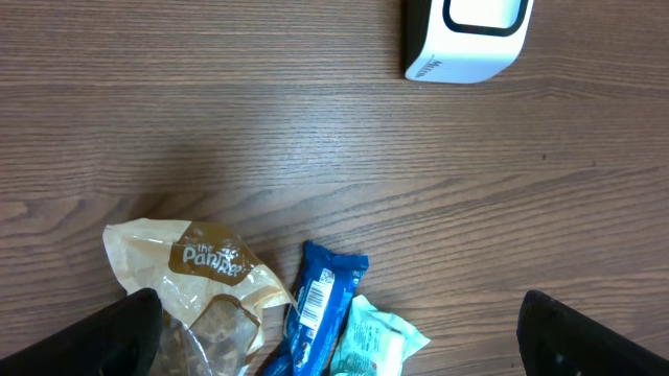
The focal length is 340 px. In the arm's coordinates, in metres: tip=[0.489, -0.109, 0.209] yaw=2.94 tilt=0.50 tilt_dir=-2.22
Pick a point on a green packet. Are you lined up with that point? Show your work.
Green packet: at (382, 339)
Spot straight below the gripper: (279, 223)
Error right in the image: about 0.084 m
Error up in the image: about -0.095 m
Image right, in the arm's axes = (cos(yaw), sin(yaw)) = (cos(2.94), sin(2.94)) = (-0.980, 0.200)
Image up, in the arm's axes = (-sin(yaw), cos(yaw)) = (-0.200, -0.980)
Move = error right * image right + error up * image up = 0.084 * (-0.980, 0.200) + (-0.095) * (-0.200, -0.980) = (-0.063, 0.110) m
Target = tip + move = (0.489, -0.109) + (-0.063, 0.110) = (0.426, 0.001) m
Distance to move = sqrt((-0.063)^2 + 0.110^2) = 0.127 m
Lined up (within 0.02 m)? 0.127 >= 0.02, so no
